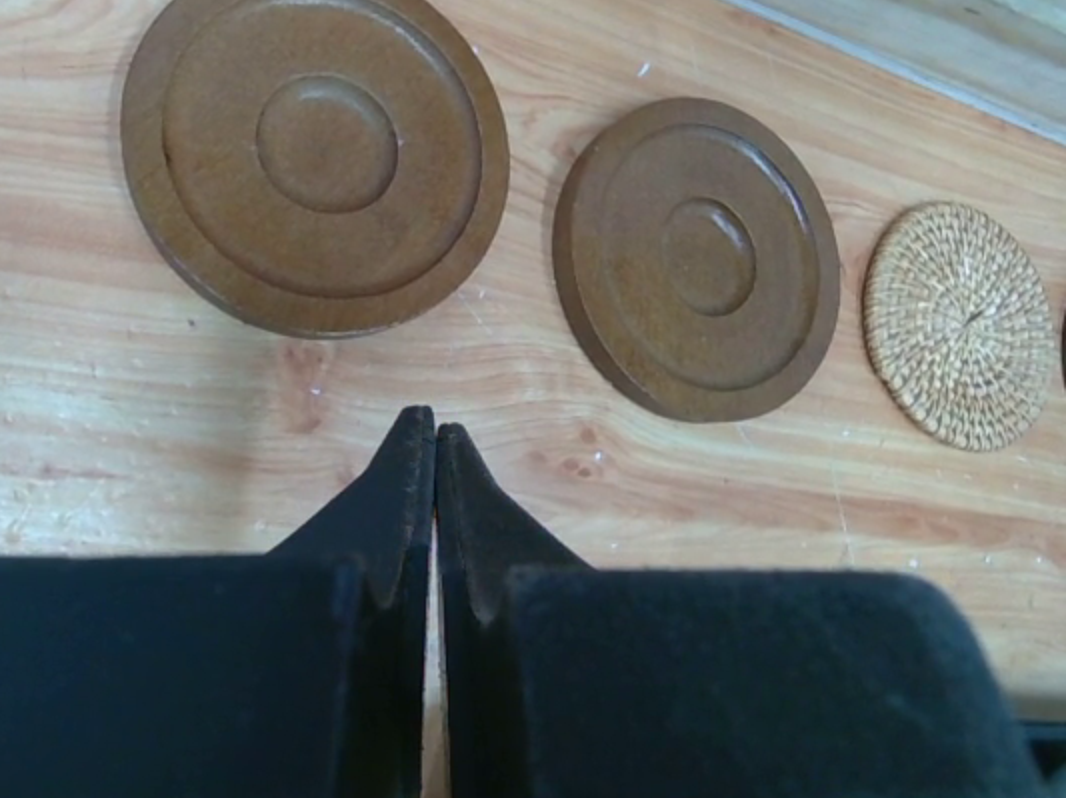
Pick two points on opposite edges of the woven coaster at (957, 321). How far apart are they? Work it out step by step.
Real size ≈ 9.6 cm
Edge pixels: (959, 205), (959, 447)
Apparent size = 447 − 205 = 242 px
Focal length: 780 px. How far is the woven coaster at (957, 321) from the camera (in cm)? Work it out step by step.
Distance = focal length × real size ÷ apparent size = 780 × 9.6 ÷ 242 = 30.9 cm
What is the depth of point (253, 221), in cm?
20.9
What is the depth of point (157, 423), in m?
0.203
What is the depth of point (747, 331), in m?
0.260
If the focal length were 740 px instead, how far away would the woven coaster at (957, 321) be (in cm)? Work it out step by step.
Distance = focal length × real size ÷ apparent size = 740 × 9.6 ÷ 242 = 29.4 cm
